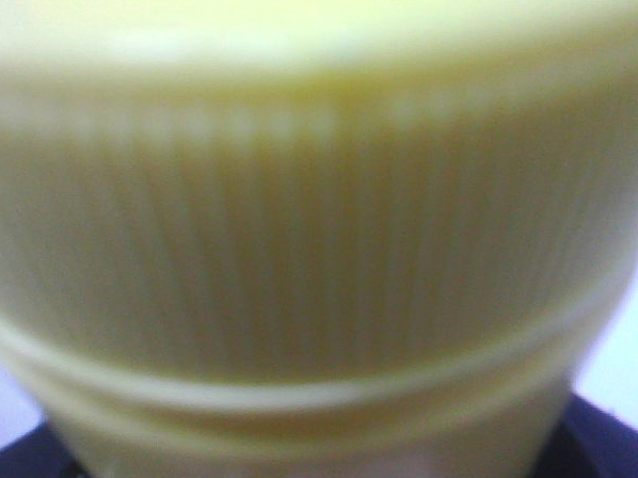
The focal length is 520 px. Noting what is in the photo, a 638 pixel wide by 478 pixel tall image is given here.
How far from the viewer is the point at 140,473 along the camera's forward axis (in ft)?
0.341

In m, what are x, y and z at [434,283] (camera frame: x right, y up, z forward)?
(0.036, -0.014, 0.163)

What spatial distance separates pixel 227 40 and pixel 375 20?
0.053m

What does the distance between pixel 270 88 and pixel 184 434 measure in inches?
3.89

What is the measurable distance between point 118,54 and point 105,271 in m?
0.068

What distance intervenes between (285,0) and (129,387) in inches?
5.57

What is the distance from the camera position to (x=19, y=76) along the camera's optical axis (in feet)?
0.515

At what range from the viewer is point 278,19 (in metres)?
0.181

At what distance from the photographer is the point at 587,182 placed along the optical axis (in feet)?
0.669

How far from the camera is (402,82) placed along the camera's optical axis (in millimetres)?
164

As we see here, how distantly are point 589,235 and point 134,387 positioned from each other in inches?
7.46

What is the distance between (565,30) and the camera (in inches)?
7.39

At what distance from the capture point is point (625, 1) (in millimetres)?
200

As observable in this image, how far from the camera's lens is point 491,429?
10.7 cm

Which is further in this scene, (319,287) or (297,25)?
(297,25)

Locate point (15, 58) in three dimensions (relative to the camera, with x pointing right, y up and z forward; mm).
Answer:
(-93, 56, 160)

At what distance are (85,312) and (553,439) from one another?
0.405 feet

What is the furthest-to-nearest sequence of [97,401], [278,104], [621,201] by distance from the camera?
[621,201], [278,104], [97,401]

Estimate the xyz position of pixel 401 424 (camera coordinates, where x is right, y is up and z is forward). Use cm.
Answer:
(1.2, -2.8, 8.0)

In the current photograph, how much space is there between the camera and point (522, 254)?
0.187m

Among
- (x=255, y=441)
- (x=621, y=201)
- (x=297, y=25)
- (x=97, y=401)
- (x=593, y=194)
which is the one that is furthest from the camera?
(x=621, y=201)

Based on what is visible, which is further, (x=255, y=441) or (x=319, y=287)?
(x=319, y=287)
